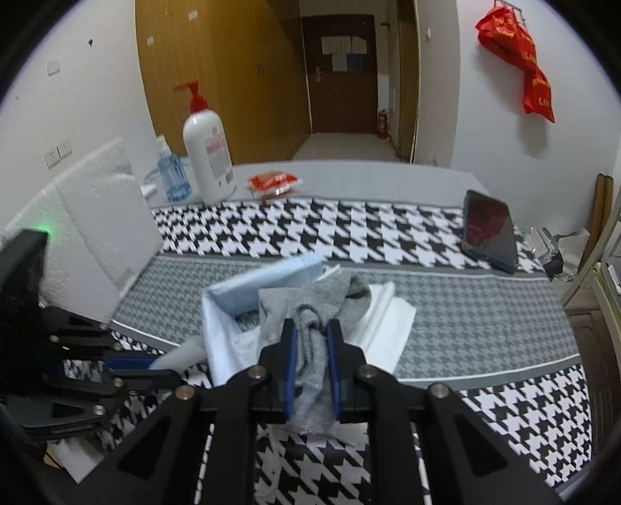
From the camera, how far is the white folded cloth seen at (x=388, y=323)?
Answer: Around 16.9 centimetres.
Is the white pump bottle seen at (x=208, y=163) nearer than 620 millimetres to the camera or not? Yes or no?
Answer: Yes
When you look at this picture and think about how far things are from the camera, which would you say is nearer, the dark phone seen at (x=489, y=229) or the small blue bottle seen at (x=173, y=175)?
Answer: The dark phone is closest.
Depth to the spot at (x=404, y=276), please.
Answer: About 21.1 centimetres.
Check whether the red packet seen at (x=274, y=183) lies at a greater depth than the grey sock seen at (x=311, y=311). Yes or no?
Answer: Yes
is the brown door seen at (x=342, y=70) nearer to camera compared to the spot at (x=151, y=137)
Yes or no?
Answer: No
